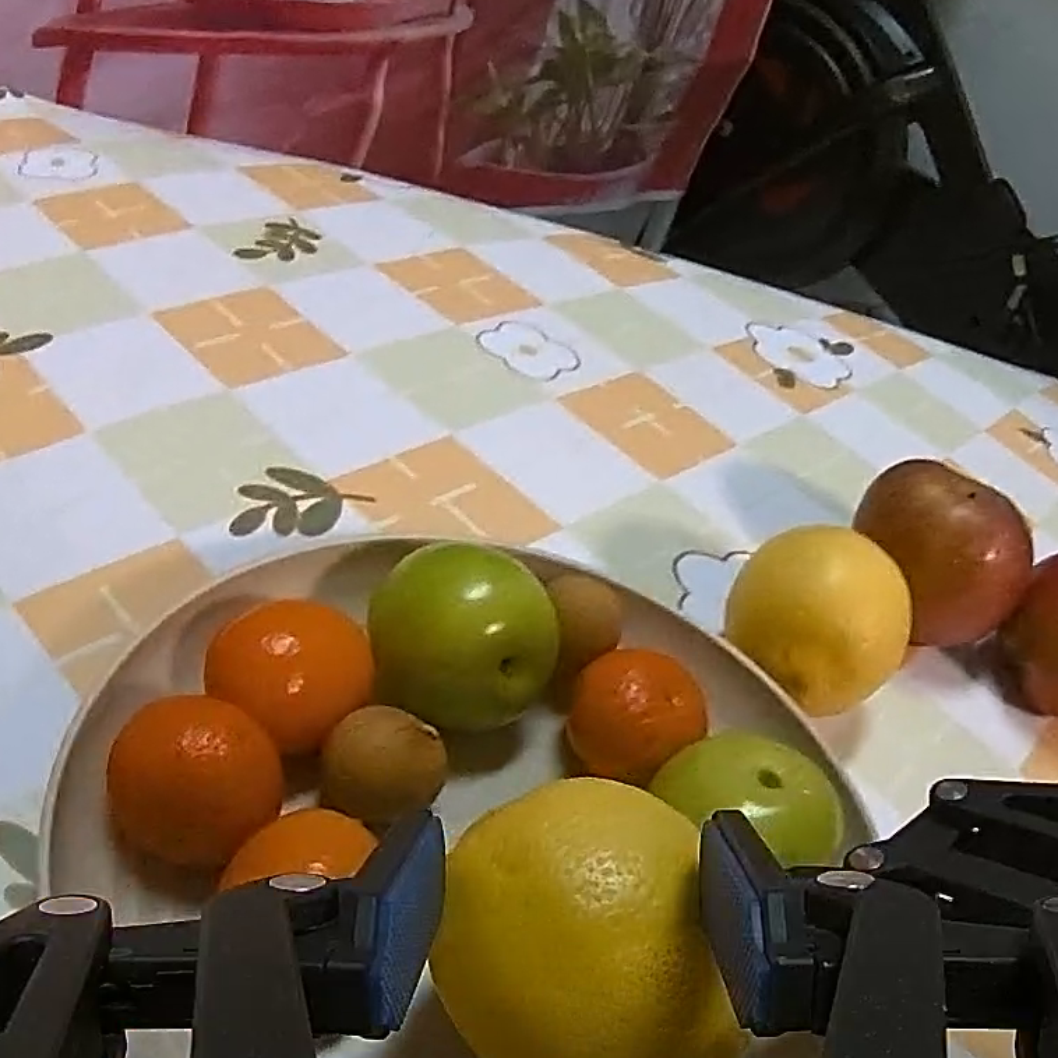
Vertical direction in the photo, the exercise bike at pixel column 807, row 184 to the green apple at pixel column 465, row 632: down.
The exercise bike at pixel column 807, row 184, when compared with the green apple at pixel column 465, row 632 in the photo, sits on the right.
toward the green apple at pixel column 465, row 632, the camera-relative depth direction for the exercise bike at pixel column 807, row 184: closer
